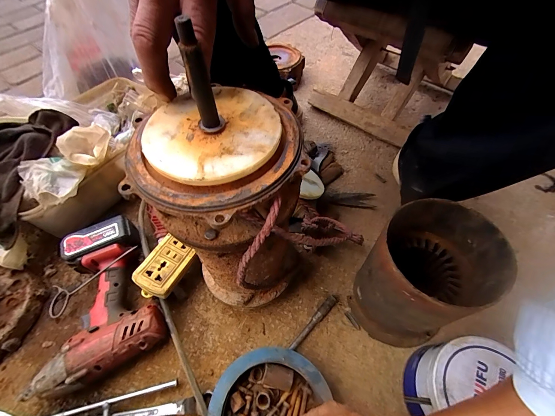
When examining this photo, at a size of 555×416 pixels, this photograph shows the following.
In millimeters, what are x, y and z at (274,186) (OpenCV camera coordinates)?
(-2, -16, 197)

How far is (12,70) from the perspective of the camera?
92.3cm

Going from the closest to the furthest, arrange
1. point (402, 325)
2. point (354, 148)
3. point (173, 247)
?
point (402, 325) → point (173, 247) → point (354, 148)

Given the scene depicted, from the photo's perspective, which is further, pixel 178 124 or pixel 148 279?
pixel 148 279

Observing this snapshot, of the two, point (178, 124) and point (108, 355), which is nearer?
point (178, 124)

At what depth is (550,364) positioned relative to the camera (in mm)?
167

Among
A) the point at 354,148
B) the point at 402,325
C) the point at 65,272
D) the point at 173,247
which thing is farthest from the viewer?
the point at 354,148

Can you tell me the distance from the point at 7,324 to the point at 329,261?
20.01 inches

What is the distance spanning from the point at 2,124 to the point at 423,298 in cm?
73.8

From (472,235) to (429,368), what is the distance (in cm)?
16.6

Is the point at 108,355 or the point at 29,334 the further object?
the point at 29,334

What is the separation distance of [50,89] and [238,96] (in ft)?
2.33

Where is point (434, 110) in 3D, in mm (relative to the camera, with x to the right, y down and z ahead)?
(408, -254, 697)

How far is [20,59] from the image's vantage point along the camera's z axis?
3.228ft

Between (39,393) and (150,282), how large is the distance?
0.18 meters

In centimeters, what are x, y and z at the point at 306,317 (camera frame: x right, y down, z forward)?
(4.6, 17.4, 42.4)

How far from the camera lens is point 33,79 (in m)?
0.91

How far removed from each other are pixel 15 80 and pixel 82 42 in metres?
0.46

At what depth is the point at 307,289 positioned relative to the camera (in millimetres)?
448

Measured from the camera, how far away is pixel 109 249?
42.5 centimetres

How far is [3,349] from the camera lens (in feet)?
1.30

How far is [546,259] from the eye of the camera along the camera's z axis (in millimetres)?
456

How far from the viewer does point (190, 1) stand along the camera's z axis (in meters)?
0.19
